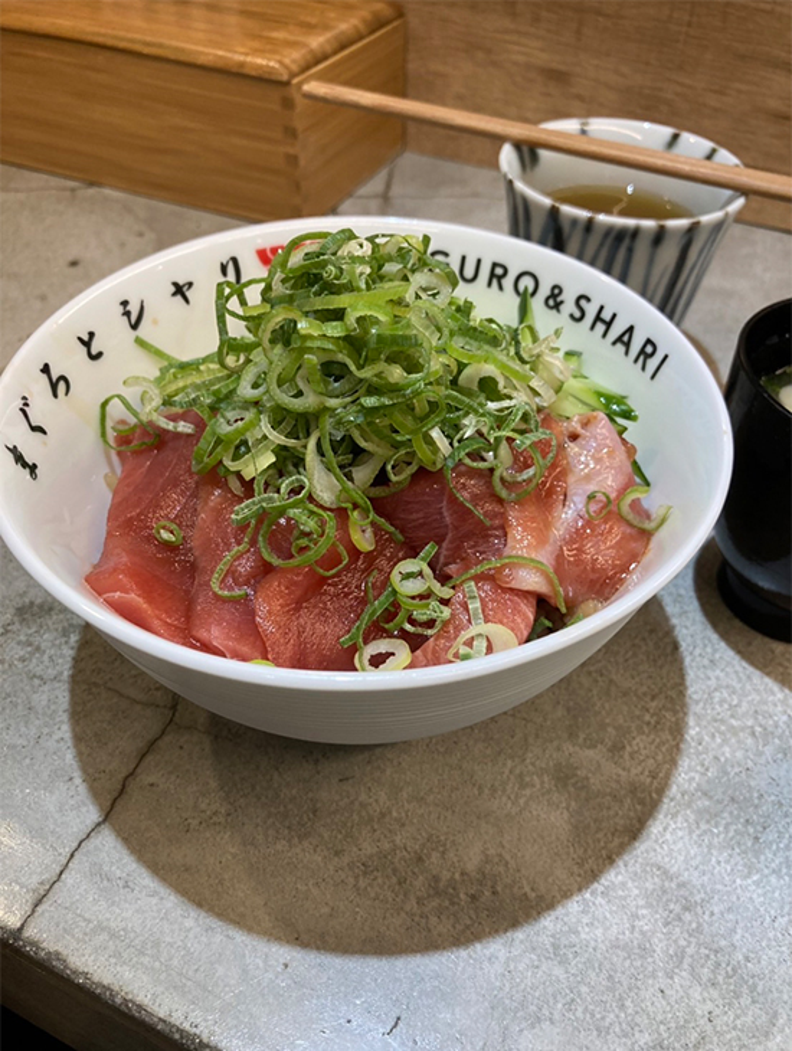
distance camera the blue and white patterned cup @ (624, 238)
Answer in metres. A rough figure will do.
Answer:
Roughly 0.36 m.
